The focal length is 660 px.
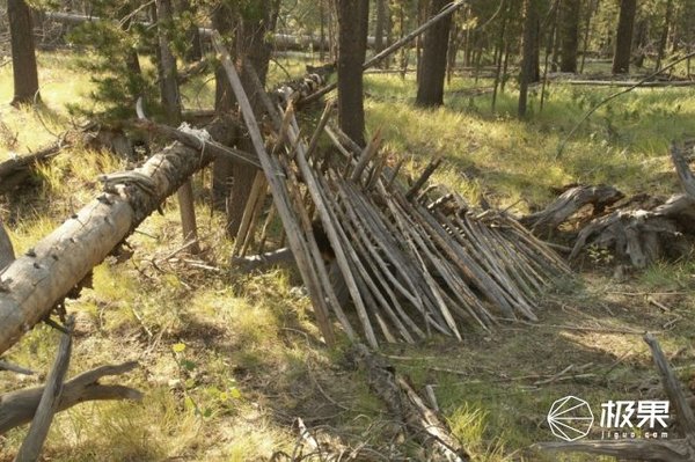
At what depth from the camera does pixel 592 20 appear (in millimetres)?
27125

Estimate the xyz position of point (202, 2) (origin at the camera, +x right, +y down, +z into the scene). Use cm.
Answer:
(-141, -222, 637)

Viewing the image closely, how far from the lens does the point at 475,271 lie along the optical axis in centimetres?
545

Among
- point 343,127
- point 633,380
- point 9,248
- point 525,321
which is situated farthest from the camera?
point 343,127

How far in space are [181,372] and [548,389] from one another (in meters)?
2.28

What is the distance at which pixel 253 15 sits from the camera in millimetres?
5449

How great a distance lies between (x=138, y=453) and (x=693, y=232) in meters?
5.47

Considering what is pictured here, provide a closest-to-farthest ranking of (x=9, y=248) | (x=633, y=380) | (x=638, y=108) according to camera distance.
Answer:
1. (x=9, y=248)
2. (x=633, y=380)
3. (x=638, y=108)

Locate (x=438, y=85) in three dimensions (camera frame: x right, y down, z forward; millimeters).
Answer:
(1555, -2496, 11203)

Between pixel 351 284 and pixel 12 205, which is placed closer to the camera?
pixel 351 284

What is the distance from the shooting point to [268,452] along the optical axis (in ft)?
11.0

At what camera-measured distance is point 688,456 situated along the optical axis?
268 centimetres

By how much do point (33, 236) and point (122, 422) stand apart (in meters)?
3.15

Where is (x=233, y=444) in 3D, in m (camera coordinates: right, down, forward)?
(-0.59, 1.11, 3.41)

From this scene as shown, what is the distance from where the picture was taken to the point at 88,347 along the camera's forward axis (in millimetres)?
4441

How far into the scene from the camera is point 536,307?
17.9 feet

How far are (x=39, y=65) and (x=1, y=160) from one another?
639cm

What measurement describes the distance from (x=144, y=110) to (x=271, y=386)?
3132 millimetres

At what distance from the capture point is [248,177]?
20.5ft

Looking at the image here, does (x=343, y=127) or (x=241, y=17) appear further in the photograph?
(x=343, y=127)

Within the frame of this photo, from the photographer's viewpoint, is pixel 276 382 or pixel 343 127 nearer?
pixel 276 382

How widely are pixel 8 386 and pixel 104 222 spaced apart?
1.28 metres

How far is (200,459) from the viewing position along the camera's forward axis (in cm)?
331
